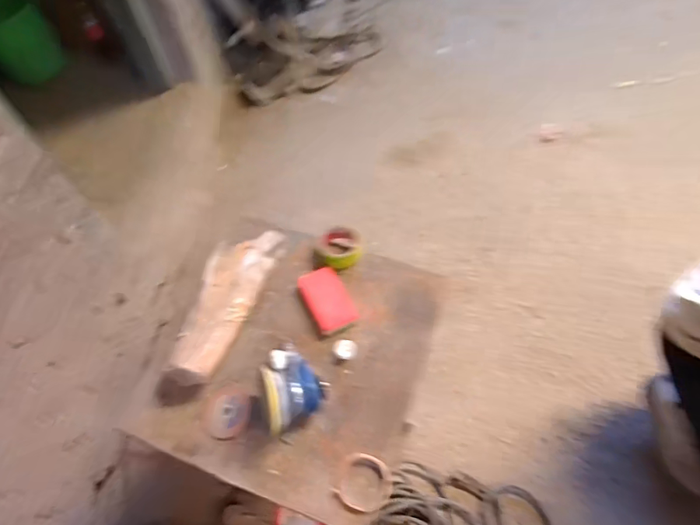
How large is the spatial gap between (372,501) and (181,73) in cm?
167.0

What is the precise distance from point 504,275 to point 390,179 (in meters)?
0.53

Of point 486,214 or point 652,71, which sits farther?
point 652,71

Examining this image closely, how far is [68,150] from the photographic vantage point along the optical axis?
166.7 cm

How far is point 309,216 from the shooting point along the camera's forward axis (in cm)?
165.4

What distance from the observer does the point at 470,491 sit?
1.20 m

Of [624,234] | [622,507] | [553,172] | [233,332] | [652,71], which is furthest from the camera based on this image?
[652,71]

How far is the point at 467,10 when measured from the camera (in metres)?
2.41

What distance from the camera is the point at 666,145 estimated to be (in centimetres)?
181.7

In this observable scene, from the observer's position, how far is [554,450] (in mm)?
1250

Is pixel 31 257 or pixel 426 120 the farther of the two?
pixel 426 120

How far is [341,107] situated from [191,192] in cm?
66.0

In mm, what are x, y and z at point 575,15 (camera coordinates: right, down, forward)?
(1023, -1118, 2206)

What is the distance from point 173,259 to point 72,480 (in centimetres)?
70.8

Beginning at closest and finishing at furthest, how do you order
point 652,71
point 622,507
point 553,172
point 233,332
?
point 233,332
point 622,507
point 553,172
point 652,71

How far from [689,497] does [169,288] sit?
1514mm

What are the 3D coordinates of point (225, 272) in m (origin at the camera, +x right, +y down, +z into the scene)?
(-0.261, 0.020, 1.027)

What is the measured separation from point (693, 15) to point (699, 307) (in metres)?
1.94

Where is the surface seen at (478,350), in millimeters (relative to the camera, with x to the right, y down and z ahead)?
(361, 247, 1366)

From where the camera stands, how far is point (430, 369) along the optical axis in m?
1.35

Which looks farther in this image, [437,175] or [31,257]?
[437,175]

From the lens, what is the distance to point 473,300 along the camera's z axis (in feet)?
4.77

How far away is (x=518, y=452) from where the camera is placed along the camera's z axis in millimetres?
1256
